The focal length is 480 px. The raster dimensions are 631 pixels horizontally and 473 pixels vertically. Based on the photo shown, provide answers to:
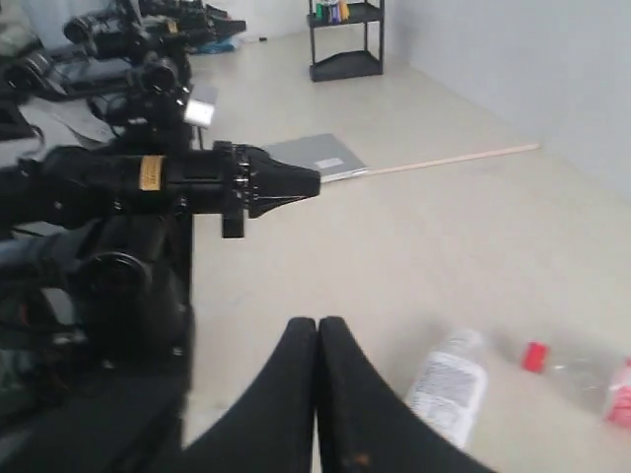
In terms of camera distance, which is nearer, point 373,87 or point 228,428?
point 228,428

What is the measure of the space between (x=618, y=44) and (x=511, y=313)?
48.4 centimetres

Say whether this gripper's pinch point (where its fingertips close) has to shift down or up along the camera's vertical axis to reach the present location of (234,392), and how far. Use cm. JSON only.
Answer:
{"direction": "down", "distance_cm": 15.8}

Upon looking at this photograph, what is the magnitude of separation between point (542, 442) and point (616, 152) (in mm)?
551

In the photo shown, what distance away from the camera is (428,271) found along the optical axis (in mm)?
705

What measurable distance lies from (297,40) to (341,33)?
0.681 feet

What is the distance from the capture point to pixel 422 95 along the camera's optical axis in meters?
1.398

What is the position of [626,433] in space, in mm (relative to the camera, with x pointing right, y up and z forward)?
(309, -213, 482)

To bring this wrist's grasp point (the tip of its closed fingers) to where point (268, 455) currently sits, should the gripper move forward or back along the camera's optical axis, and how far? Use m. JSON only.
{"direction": "back", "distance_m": 0.057}

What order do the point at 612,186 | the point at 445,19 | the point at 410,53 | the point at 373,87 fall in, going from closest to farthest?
1. the point at 612,186
2. the point at 445,19
3. the point at 373,87
4. the point at 410,53

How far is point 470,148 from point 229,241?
0.587 metres

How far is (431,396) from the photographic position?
0.447m

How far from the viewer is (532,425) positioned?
1.618ft

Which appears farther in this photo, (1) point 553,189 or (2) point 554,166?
(2) point 554,166

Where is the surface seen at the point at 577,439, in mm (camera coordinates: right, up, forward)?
(257, -216, 479)

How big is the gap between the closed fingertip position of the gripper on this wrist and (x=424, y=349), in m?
0.494

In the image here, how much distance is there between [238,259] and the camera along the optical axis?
74.7 cm

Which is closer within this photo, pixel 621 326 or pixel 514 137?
pixel 621 326

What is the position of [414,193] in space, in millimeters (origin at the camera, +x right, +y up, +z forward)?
(188, 45, 905)

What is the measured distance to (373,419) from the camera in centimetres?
7.4

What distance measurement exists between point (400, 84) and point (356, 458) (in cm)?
152.6

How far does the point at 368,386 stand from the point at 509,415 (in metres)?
0.492

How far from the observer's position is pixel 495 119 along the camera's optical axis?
1.208 m

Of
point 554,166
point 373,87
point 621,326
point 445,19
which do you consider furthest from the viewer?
point 373,87

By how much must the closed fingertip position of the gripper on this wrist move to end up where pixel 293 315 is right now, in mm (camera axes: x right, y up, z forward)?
(-28, -95, 516)

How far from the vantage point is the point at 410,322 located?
619 millimetres

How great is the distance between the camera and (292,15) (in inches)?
82.89
